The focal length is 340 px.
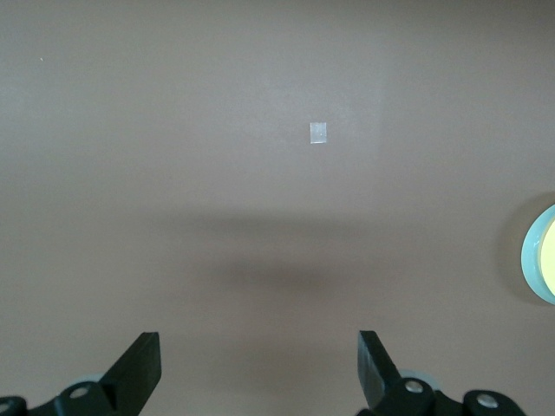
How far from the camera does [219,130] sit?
502 mm

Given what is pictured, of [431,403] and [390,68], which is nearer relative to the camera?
[431,403]

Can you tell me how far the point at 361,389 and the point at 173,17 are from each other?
2.127ft

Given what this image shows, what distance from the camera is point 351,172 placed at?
50.6 centimetres

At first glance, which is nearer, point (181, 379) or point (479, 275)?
point (479, 275)

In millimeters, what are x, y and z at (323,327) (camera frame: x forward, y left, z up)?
(544, -69, -187)

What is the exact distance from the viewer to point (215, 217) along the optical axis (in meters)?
0.52

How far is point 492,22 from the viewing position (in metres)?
0.47

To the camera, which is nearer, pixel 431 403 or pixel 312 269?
pixel 431 403

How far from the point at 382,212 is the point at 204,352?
36.9 cm

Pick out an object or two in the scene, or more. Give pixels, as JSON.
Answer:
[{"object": "yellow plate", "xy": [548, 261]}]

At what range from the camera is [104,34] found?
1.593 feet

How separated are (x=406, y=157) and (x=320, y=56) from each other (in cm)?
19.4

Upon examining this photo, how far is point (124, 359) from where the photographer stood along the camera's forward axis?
12.5cm

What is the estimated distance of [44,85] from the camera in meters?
0.50

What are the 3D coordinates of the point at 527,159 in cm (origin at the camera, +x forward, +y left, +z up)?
(49.6, -36.8, 7.7)

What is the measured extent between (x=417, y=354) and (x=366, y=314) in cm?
11.1

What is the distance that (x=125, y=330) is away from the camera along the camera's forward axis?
55.5 cm
